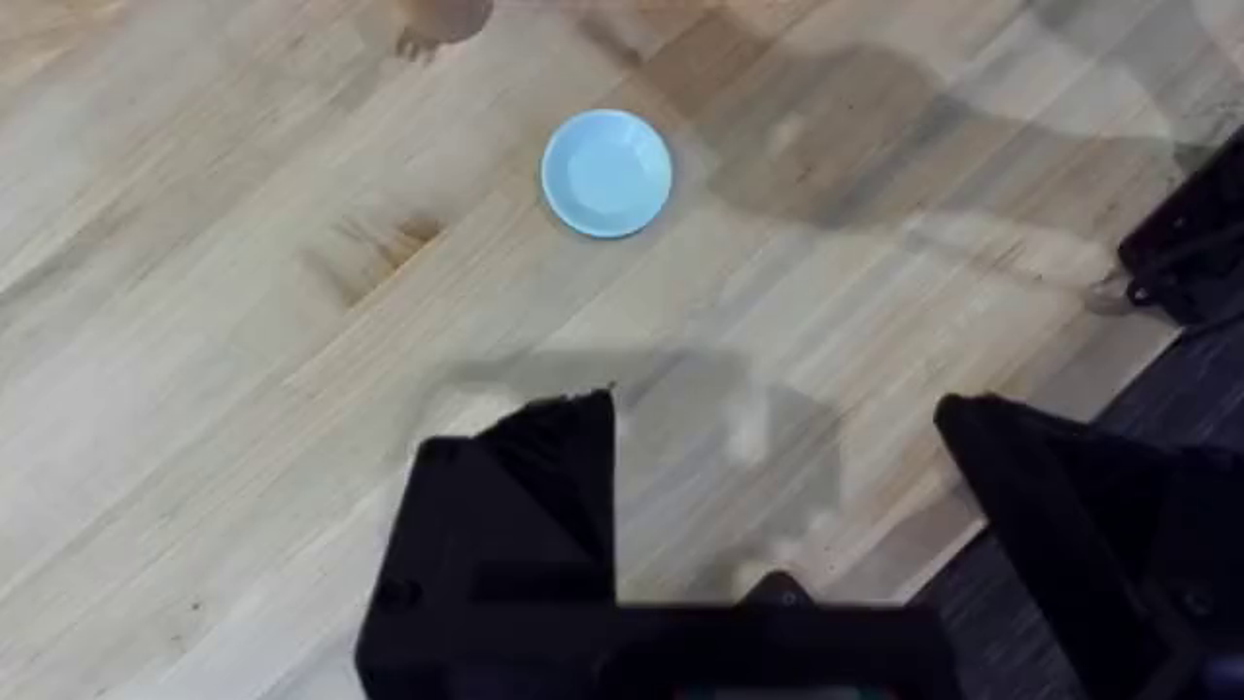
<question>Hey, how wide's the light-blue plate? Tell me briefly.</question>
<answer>About 80 mm.</answer>
